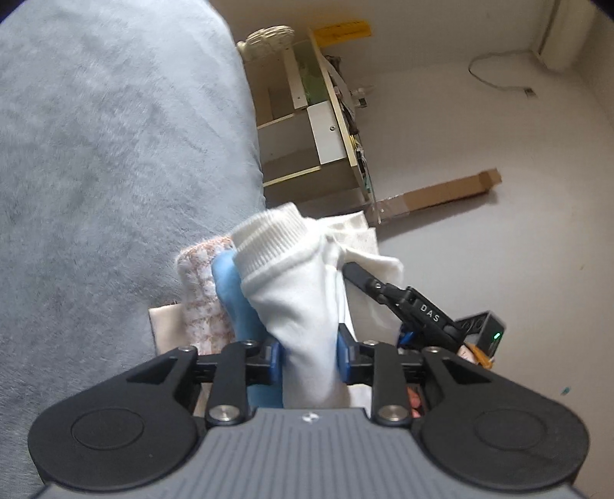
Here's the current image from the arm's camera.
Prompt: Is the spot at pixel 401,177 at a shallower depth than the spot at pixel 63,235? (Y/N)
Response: N

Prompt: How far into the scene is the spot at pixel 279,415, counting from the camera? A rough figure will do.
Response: 62 mm

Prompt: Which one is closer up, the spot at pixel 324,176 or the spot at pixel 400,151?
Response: the spot at pixel 324,176

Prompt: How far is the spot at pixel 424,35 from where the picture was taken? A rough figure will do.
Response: 1155 mm

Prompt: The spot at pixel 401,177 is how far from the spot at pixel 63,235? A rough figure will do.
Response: 1439 mm

